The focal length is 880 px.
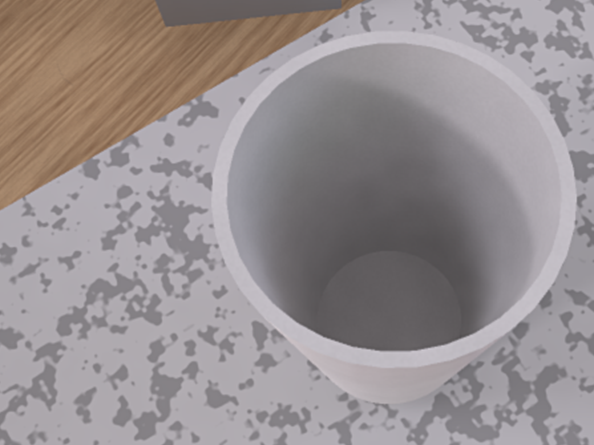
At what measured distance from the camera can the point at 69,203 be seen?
299 millimetres

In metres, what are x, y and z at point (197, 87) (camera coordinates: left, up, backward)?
(0.034, 0.047, -0.311)

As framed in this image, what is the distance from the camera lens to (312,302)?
0.27 m

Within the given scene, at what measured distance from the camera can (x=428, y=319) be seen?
270mm

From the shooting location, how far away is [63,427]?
0.896ft

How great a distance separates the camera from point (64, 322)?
0.934 ft

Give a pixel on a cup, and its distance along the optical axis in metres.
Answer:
[394, 207], 0.253 metres

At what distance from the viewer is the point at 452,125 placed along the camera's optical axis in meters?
0.21

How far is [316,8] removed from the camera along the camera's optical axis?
317 mm

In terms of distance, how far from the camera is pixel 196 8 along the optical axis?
31.2cm

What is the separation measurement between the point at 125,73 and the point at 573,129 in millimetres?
157

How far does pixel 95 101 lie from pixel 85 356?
0.293ft

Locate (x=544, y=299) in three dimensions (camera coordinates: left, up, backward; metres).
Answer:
(-0.078, -0.025, -0.273)
